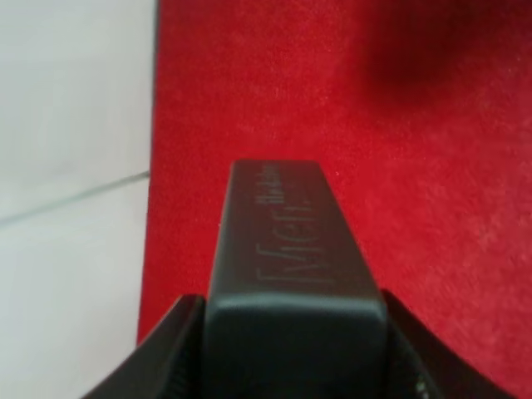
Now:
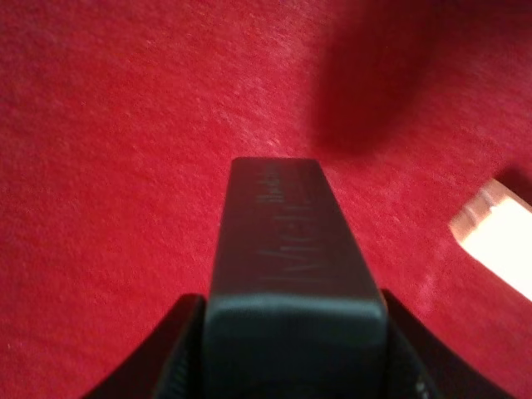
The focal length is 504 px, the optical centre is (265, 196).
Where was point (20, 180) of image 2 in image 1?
out of view
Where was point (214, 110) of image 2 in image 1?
hidden
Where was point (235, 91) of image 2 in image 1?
hidden
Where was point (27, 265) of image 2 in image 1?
out of view
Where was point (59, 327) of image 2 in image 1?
out of view
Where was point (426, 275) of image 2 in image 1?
out of view
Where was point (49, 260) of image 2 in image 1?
out of view
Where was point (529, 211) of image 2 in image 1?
out of view
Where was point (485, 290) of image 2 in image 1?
out of view
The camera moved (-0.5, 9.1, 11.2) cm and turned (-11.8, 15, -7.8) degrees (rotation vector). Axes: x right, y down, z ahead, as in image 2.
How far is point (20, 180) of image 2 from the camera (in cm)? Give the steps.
Match in image 1: out of view, so can't triangulate
Depth ≈ 30.5 cm
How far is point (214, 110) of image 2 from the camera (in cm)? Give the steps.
Match in image 1: hidden, so can't triangulate
Depth ≈ 27.3 cm
